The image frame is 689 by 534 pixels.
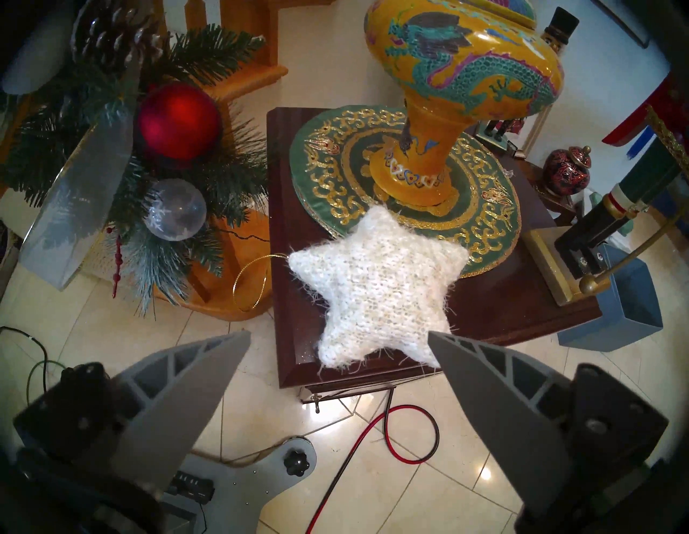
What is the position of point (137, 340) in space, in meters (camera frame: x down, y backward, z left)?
(0.249, -0.769, 0.660)

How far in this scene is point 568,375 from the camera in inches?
35.47

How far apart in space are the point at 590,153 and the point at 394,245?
1.390 metres

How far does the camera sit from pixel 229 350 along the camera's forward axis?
0.294 ft

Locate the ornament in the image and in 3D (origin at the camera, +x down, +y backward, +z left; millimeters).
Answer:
(377, 288), at (14, -152, -22)

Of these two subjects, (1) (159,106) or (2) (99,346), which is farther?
(2) (99,346)

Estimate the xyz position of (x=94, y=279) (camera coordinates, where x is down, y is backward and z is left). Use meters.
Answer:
(0.056, -0.840, 0.916)

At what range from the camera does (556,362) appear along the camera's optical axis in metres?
0.924

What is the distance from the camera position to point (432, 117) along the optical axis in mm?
190

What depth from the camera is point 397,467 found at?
697mm

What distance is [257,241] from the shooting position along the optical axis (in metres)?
0.802

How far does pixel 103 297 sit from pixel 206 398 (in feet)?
3.593

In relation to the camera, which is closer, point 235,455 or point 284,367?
point 284,367

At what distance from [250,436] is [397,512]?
477 millimetres

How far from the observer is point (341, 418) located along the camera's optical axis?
29.59 inches

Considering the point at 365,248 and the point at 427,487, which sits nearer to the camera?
the point at 365,248

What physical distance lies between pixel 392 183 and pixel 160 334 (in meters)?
0.889

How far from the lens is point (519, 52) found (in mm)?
113
